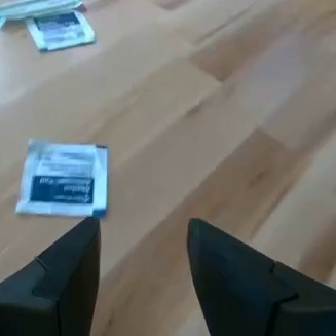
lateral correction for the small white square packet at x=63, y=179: left
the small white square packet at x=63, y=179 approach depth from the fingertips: 3.8in
